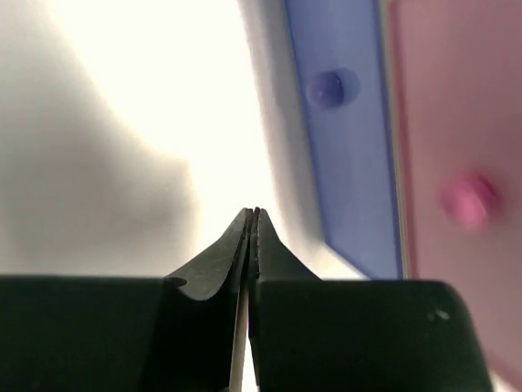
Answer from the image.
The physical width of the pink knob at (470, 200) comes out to 1.6cm.
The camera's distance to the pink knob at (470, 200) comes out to 12.5cm.
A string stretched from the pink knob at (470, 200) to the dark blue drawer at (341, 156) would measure 8.5cm.
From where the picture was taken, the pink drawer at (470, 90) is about 11.4cm away.
